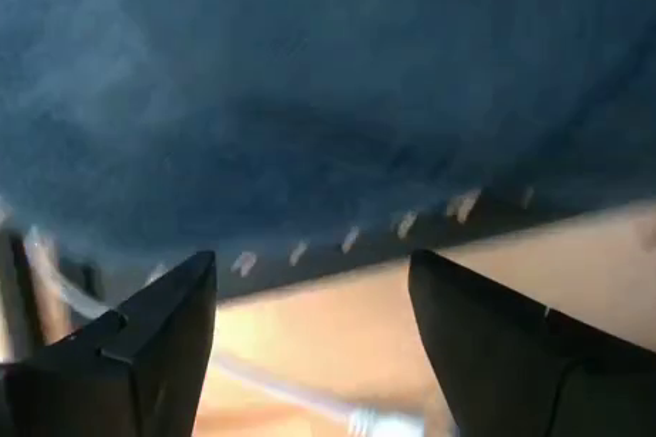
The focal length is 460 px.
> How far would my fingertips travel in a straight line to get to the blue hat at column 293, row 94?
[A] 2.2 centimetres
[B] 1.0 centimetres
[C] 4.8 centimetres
[C]
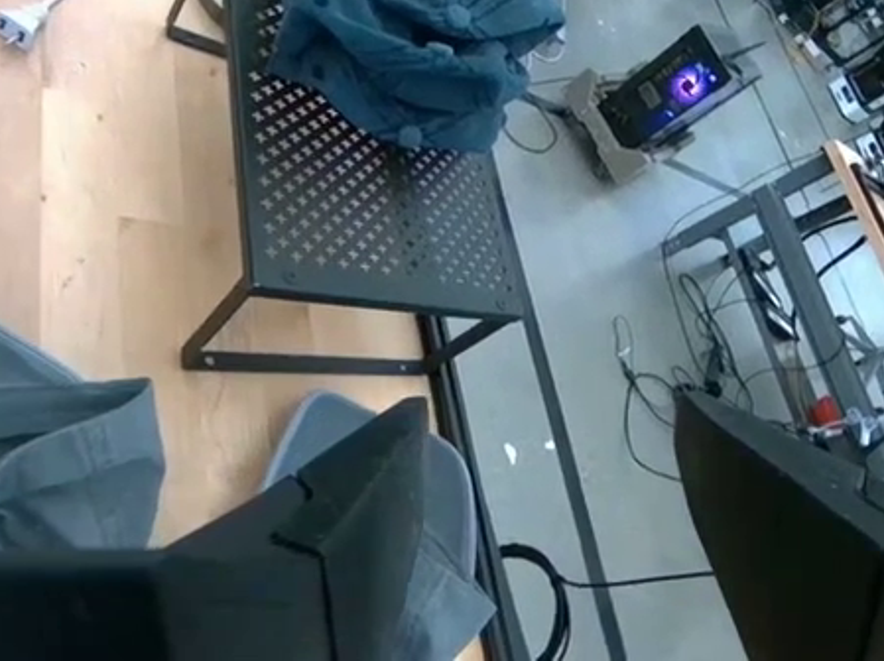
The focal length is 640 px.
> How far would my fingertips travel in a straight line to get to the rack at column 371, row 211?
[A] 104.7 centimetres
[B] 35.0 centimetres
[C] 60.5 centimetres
[B]
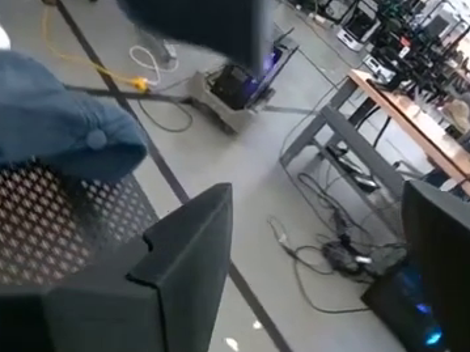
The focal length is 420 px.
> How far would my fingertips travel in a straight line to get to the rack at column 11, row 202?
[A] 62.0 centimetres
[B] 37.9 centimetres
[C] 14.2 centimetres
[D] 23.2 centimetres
[B]
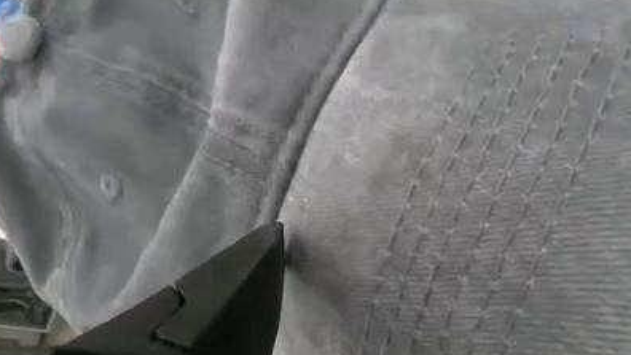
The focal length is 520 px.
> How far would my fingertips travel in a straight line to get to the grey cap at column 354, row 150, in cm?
2.1 centimetres
